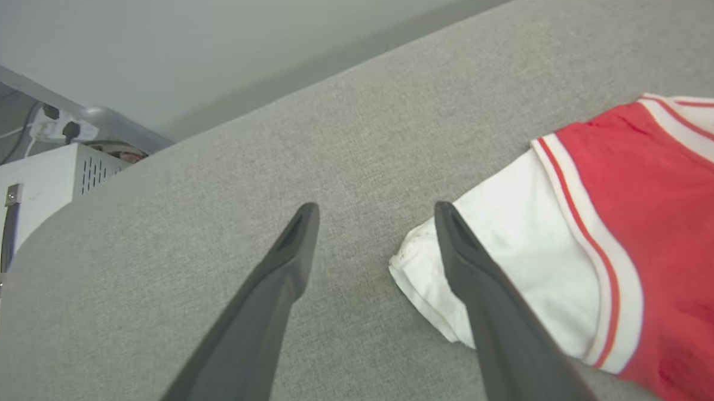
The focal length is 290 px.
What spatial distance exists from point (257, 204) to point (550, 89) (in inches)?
8.99

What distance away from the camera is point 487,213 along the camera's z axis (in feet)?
0.595

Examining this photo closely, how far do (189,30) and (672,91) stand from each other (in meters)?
0.483

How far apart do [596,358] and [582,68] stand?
0.641ft

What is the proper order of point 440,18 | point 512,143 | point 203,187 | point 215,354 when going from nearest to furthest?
1. point 215,354
2. point 512,143
3. point 203,187
4. point 440,18

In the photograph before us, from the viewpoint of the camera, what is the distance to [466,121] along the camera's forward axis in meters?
0.205

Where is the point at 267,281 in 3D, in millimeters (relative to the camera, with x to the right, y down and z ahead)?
(-22, 20, 73)

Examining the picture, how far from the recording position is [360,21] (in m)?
0.413

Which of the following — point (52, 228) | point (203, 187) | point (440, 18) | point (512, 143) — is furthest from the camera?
point (440, 18)

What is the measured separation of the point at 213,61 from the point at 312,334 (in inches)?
15.84

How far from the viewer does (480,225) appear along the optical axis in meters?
0.178

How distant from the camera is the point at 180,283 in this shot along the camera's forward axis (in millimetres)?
208

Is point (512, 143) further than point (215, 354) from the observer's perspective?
Yes

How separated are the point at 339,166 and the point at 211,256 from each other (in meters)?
0.111

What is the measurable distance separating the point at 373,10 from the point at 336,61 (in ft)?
0.331

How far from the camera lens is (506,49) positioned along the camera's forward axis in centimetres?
22.3

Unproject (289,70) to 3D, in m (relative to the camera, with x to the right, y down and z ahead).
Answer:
(-0.109, -0.211, 0.467)

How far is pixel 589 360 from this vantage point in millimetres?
144

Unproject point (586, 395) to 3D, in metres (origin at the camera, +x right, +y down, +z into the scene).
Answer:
(0.040, 0.034, 0.048)

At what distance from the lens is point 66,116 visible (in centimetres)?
70.5

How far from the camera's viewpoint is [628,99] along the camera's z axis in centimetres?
19.1

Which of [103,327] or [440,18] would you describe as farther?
[440,18]

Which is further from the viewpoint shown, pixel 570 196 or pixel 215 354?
pixel 570 196
